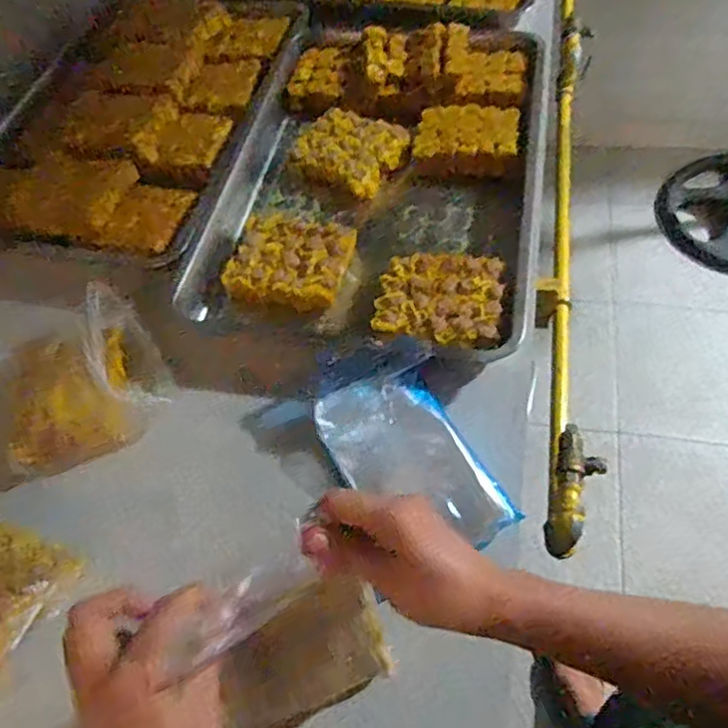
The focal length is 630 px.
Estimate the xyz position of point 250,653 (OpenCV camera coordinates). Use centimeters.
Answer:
(-8.9, 22.7, 49.1)

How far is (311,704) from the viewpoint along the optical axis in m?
0.504

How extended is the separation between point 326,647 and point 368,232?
499 mm

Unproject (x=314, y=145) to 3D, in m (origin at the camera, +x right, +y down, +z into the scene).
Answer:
(-0.068, -0.302, 0.864)

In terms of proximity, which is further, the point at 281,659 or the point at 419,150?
the point at 419,150

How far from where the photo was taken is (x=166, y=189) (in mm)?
828

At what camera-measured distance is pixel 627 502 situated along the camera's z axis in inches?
63.49

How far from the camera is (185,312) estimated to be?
71.9 centimetres

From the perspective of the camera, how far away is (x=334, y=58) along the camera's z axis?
95.8 centimetres

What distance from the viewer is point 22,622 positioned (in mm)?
499

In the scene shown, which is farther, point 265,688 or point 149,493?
point 149,493

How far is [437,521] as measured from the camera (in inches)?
15.04

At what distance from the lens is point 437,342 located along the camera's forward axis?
65.3 centimetres

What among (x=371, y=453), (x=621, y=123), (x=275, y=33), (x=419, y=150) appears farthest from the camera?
(x=621, y=123)

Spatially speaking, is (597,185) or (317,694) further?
(597,185)

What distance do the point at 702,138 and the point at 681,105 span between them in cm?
11.7

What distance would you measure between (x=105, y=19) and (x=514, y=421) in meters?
0.921

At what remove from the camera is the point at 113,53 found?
37.96 inches

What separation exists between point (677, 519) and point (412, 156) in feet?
4.089

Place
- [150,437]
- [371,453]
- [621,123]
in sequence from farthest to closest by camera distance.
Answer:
[621,123] > [150,437] > [371,453]

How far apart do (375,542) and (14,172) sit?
744 millimetres

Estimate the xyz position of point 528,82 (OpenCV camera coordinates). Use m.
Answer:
(0.231, -0.396, 0.881)

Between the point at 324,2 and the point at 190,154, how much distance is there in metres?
0.393
